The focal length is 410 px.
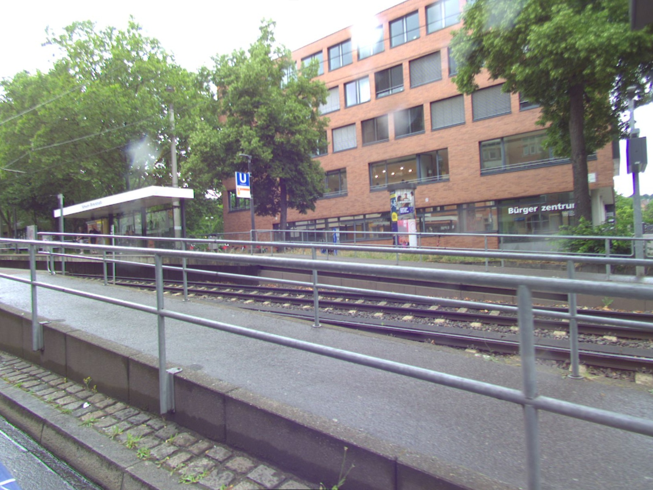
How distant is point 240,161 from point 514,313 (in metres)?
15.4

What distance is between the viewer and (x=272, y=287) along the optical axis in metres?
14.1

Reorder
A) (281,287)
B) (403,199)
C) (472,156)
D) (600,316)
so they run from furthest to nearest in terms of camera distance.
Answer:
(472,156)
(403,199)
(281,287)
(600,316)

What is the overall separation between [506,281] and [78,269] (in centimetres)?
2324

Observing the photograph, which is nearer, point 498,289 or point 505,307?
point 505,307

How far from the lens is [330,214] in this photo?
33.2 meters

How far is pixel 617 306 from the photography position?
29.1 feet

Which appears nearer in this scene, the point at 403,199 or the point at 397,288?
the point at 397,288

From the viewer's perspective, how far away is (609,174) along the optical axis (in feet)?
76.0

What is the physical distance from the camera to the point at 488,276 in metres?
10.2

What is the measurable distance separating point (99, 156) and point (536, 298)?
29250 mm

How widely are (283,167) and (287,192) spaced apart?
2968mm

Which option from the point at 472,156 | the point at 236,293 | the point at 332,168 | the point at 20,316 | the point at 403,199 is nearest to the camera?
the point at 20,316

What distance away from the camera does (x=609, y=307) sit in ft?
29.1

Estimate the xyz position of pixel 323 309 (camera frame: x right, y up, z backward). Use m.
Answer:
(-0.08, -1.49, -9.68)

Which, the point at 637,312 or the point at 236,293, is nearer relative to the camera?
the point at 637,312

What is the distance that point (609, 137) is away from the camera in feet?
54.7

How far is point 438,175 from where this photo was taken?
1119 inches

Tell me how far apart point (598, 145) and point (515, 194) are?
8.79 meters

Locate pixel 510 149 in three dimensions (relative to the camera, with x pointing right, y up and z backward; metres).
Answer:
(12.44, 6.33, -28.70)

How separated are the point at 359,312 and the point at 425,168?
967 inches

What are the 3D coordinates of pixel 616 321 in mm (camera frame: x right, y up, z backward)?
(5286, -1355, -7874)

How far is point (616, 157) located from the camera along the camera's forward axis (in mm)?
23532
